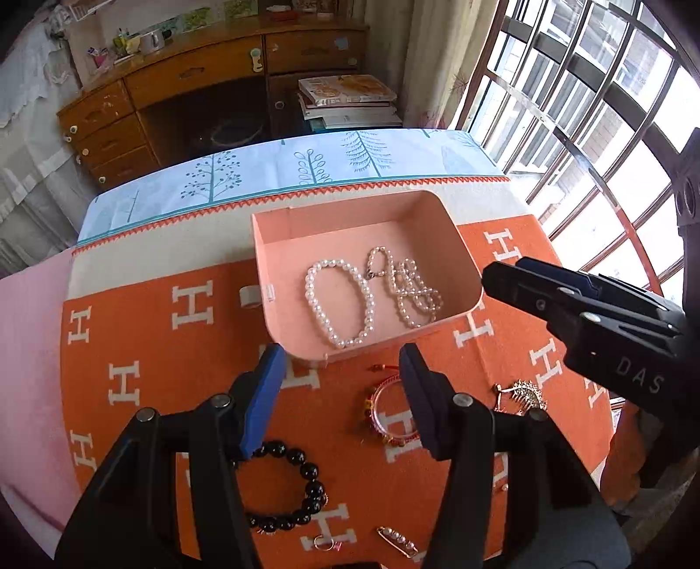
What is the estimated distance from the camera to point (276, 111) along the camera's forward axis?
82.9 centimetres

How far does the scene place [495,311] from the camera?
244mm

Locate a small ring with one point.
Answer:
(326, 543)

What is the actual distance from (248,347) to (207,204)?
7.05 inches

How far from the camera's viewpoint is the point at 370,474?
17.2 cm

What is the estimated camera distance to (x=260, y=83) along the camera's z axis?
73.3 centimetres

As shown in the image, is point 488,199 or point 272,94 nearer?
point 488,199

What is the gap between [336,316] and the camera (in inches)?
9.05

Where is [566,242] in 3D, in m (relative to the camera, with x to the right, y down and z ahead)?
(0.603, -0.086, 0.535)

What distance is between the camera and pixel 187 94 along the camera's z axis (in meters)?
0.68

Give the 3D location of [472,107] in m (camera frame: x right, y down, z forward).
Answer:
(0.405, -0.524, 0.650)

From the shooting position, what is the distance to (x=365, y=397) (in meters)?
0.20

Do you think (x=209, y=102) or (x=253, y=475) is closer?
(x=253, y=475)

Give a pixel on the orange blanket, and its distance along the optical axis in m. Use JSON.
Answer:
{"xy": [174, 371], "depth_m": 0.195}

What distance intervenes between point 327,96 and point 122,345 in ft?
2.27

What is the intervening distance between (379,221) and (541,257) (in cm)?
22.4

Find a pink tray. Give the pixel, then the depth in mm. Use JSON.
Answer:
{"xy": [341, 218], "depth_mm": 256}

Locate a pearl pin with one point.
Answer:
(395, 540)

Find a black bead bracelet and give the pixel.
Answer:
(301,481)

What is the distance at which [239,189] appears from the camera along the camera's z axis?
0.29 meters

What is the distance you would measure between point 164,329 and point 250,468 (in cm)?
14.8

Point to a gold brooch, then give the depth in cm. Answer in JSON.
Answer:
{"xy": [521, 394], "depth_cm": 20.3}

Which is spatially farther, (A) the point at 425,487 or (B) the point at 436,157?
(B) the point at 436,157
